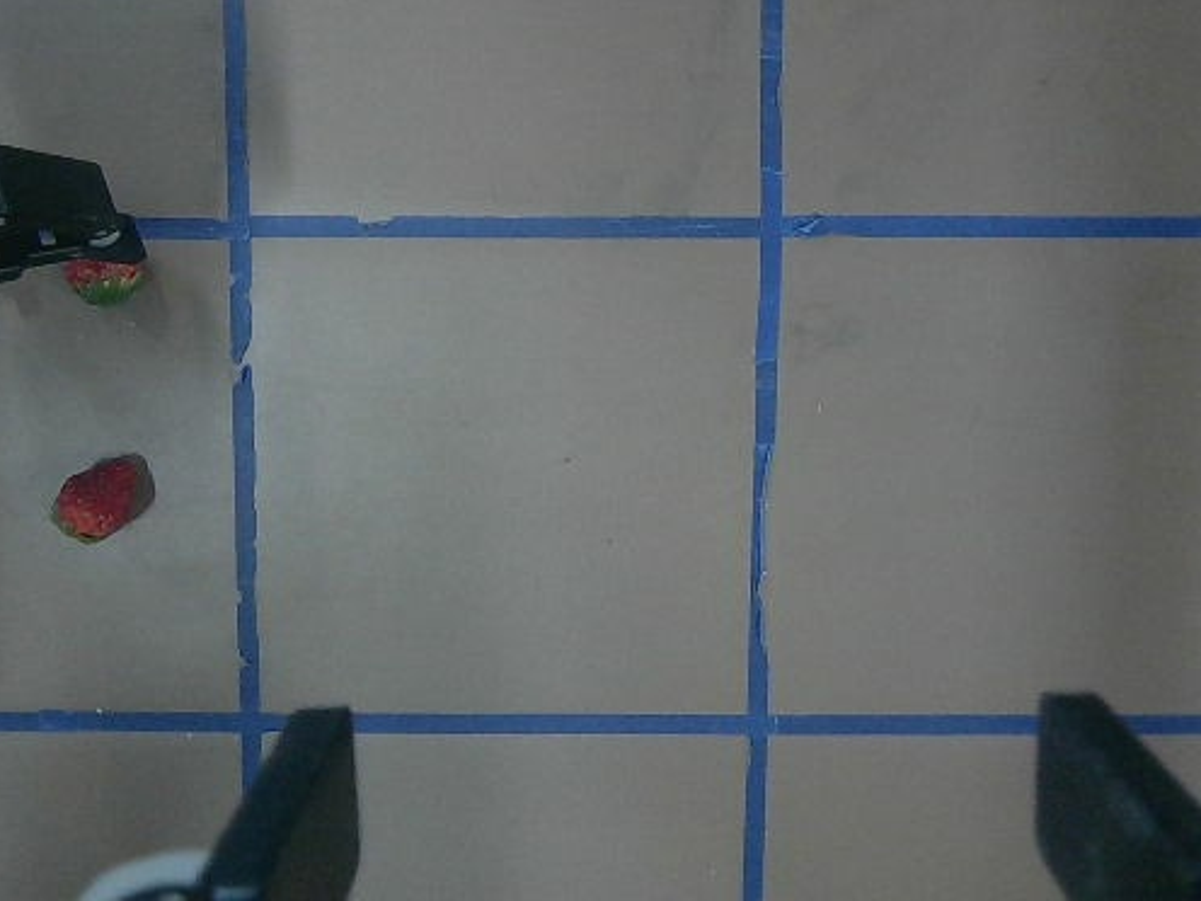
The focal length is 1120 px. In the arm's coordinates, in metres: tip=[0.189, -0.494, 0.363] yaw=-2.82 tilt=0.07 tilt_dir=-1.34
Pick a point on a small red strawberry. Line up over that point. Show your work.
Small red strawberry: at (107, 495)
Spot straight below the gripper: (634, 419)
Offset right in the image ≈ -0.238 m
Offset up in the image ≈ -0.026 m
Image right, in the arm's axes = (cos(yaw), sin(yaw)) = (cos(-2.82), sin(-2.82)) = (-0.949, -0.316)
Image up, in the arm's axes = (-sin(yaw), cos(yaw)) = (0.316, -0.949)
Move = offset right × image right + offset up × image up = -0.238 × (-0.949, -0.316) + (-0.026) × (0.316, -0.949) = (0.218, 0.100) m
New position = tip + move = (0.189, -0.494) + (0.218, 0.100) = (0.407, -0.394) m
Length of the move = √(0.218² + 0.100²) = 0.240 m
Lined up to begin with (within 0.02 m)? 0.240 ≥ 0.02, so no
